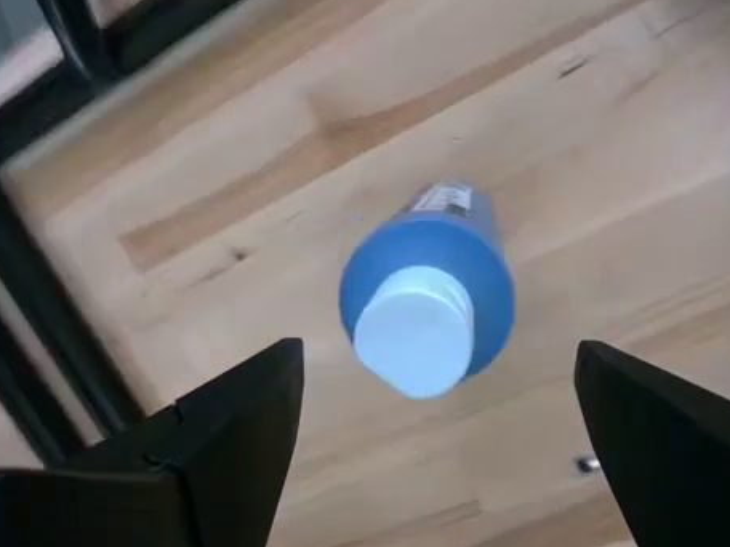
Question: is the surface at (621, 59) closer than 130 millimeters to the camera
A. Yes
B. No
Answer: B

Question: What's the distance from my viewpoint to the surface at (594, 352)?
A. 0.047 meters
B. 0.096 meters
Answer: B

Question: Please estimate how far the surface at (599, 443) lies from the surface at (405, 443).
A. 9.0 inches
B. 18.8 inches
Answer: A

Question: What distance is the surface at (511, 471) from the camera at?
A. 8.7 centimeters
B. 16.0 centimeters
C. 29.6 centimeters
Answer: C

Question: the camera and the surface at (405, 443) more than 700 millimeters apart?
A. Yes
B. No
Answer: B

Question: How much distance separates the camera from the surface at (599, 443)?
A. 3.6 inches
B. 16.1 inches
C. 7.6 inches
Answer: A

